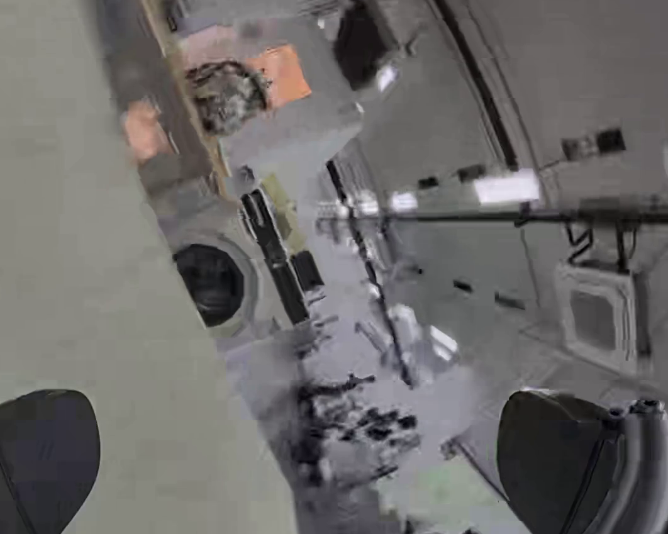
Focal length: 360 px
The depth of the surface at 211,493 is 0.50m.
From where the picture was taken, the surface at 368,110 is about 8.81m away.
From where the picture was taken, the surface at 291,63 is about 5.90m away.
